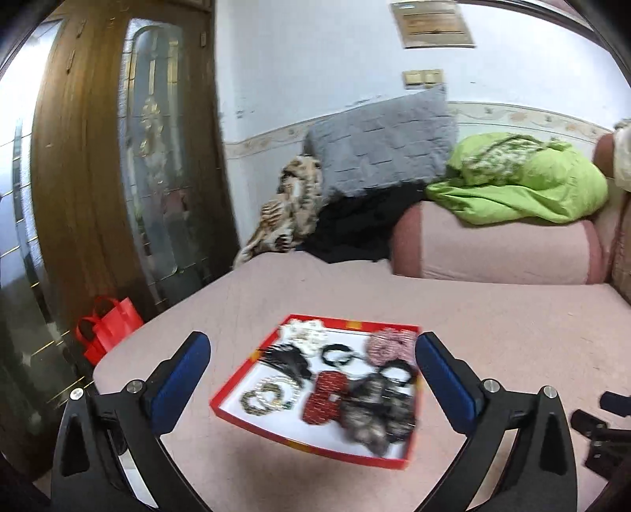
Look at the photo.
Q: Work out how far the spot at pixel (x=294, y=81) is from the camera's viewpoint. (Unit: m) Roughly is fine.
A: ~0.93 m
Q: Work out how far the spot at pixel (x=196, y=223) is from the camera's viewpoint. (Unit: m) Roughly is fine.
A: ~1.08 m
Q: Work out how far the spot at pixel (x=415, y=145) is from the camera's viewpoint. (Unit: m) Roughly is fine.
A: ~0.71 m
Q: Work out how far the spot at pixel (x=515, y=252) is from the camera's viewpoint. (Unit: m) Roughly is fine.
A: ~0.52 m
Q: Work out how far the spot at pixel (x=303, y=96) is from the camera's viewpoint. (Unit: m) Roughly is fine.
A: ~0.95 m
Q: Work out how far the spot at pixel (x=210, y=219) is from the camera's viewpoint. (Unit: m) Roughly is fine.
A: ~1.15 m
